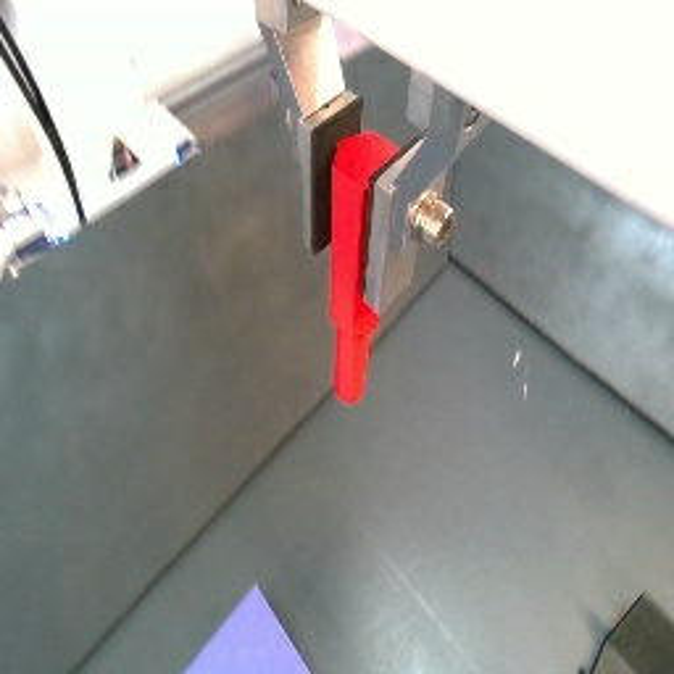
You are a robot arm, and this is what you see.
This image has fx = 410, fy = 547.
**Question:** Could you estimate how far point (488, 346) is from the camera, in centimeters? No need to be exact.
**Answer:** roughly 45 cm

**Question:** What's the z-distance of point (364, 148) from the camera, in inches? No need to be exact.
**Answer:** roughly 5 in

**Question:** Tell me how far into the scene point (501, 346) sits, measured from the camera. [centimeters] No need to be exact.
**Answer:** roughly 45 cm

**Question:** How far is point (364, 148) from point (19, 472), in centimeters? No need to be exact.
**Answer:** roughly 30 cm

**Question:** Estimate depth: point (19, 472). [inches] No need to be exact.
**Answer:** roughly 11 in

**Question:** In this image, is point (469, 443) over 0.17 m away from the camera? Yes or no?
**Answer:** yes

